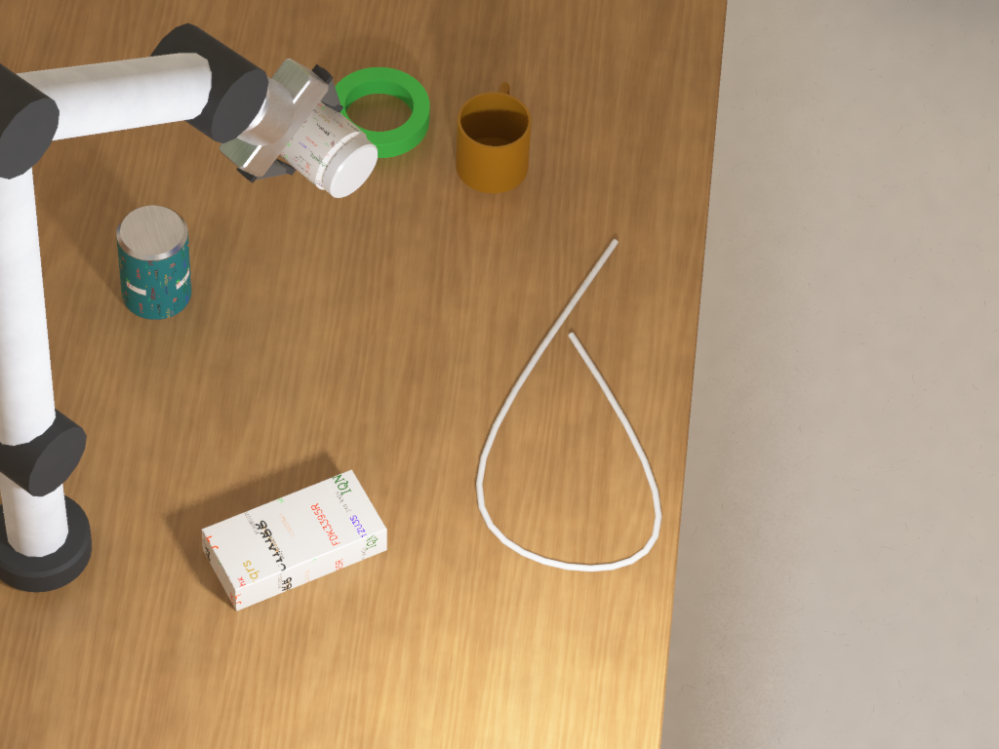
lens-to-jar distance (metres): 3.44
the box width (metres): 0.09
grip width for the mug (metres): 0.08
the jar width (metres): 0.08
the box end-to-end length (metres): 0.17
